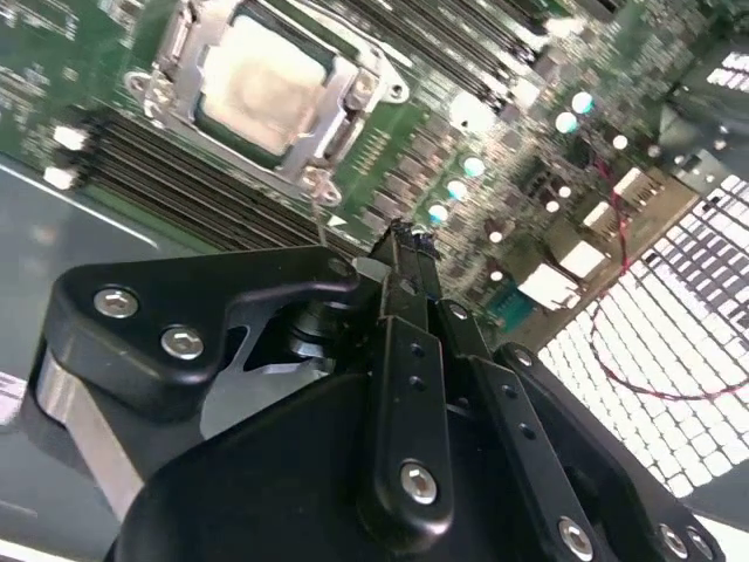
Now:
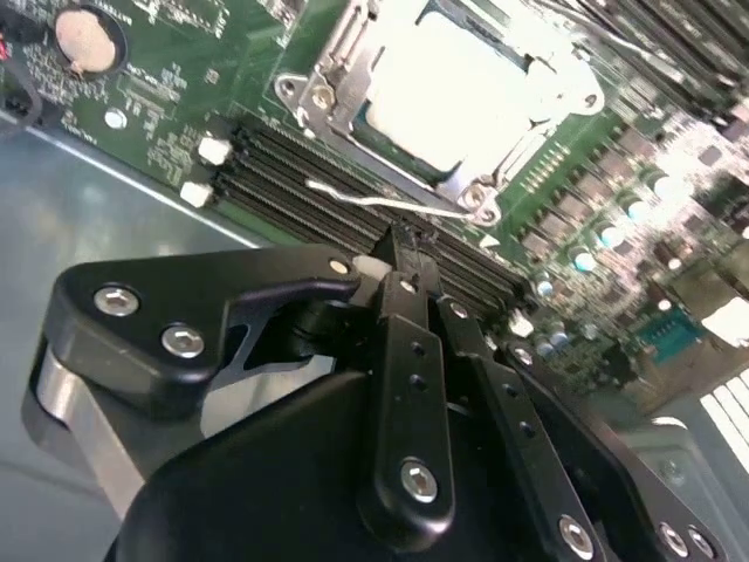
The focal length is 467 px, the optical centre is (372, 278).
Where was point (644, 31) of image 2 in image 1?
[430, 31]
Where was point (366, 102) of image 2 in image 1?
[201, 94]
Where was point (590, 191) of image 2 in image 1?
[413, 172]
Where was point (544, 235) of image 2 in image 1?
[382, 214]
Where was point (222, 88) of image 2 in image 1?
[80, 84]
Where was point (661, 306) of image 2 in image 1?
[494, 277]
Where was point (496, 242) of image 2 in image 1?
[343, 222]
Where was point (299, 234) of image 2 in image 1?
[165, 217]
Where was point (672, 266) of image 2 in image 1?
[494, 240]
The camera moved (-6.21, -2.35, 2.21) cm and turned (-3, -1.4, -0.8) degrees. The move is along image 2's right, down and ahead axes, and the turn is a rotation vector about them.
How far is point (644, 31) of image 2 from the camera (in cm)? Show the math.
Same point in image 1: (430, 31)
Lens distortion: small
With the camera's turn undone = (430, 31) rotated by (3, 1.4, 0.8) degrees = (447, -1)
Parallax in x = 447 - 644 = -197 px
Pixels from centre = 447 - 372 = 75 px
Depth = (focal length * move right - pixels from centre * move ahead) / parallax = (467 * (-6.21) - 75 * 2.21) / (-197) = (-2900.07 - 165.75) / (-197) = -3065.82 / (-197) = 15.6 cm
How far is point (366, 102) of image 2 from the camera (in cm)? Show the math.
Same point in image 1: (201, 94)
Lens distortion: small
With the camera's turn undone = (201, 94) rotated by (3, 1.4, 0.8) degrees = (213, 65)
Parallax in x = 213 - 366 = -153 px
Pixels from centre = 213 - 372 = -159 px
Depth = (focal length * move right - pixels from centre * move ahead) / parallax = (467 * (-6.21) - (-159) * 2.21) / (-153) = (-2900.07 - (-351.39)) / (-153) = -2548.68 / (-153) = 16.7 cm
